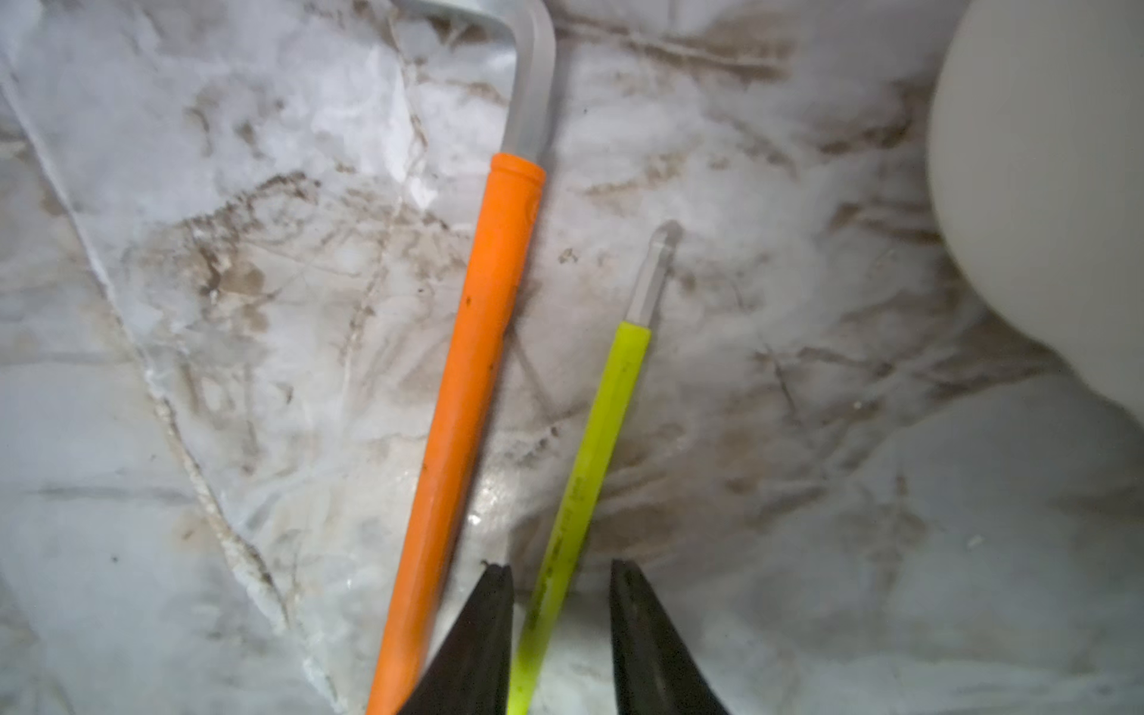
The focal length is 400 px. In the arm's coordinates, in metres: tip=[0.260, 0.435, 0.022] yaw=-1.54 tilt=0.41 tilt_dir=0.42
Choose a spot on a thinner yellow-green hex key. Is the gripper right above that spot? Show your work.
Thinner yellow-green hex key: pixel (594, 445)
Going straight down, the gripper lands at: (566, 583)
Gap right in the picture: about 0.007 m
Gap up in the picture: about 0.032 m
Picture right, in the arm's axes = (cos(yaw), sin(yaw)) = (cos(-1.54), sin(-1.54)) = (0.031, -1.000)
Picture up, in the arm's axes = (-sin(yaw), cos(yaw)) = (1.000, 0.031)
Move = gap right * picture right + gap up * picture up = 0.007 * (0.031, -1.000) + 0.032 * (1.000, 0.031) = (0.032, -0.006) m
Target = tip + move = (0.260, 0.435) + (0.032, -0.006) = (0.292, 0.429) m
Distance to move = sqrt(0.032^2 + (-0.006)^2) = 0.033 m
Lined up (within 0.02 m)? 0.033 >= 0.02, so no
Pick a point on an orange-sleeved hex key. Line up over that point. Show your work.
Orange-sleeved hex key: pixel (477, 371)
Going straight down, the gripper lands at: (566, 583)
Gap right in the picture: about -0.019 m
Gap up in the picture: about 0.048 m
Picture right, in the arm's axes = (cos(yaw), sin(yaw)) = (cos(-1.54), sin(-1.54)) = (0.031, -1.000)
Picture up, in the arm's axes = (-sin(yaw), cos(yaw)) = (1.000, 0.031)
Move = gap right * picture right + gap up * picture up = -0.019 * (0.031, -1.000) + 0.048 * (1.000, 0.031) = (0.047, 0.020) m
Target = tip + move = (0.260, 0.435) + (0.047, 0.020) = (0.307, 0.455) m
Distance to move = sqrt(0.047^2 + 0.020^2) = 0.051 m
Already lined up (within 0.02 m)? 0.051 >= 0.02, so no
